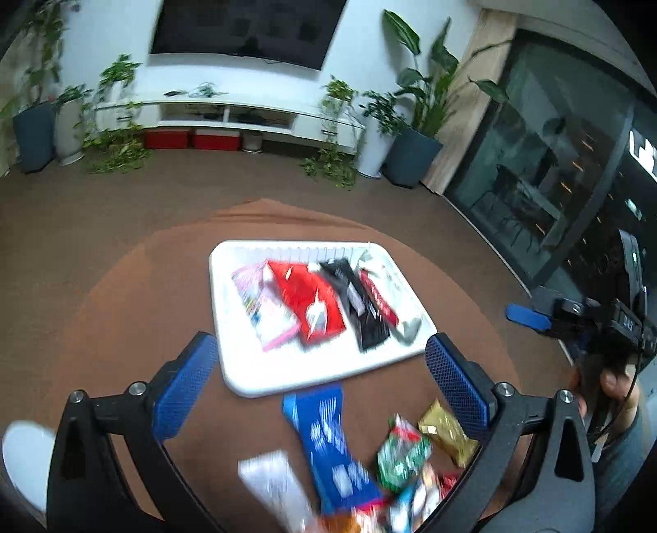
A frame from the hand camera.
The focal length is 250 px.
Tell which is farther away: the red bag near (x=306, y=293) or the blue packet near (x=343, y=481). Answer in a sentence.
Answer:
My answer is the red bag.
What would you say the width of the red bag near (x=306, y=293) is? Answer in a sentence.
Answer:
That'd be about 60 mm.
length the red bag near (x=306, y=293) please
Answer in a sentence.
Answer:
I make the red bag near (x=306, y=293) about 105 mm.
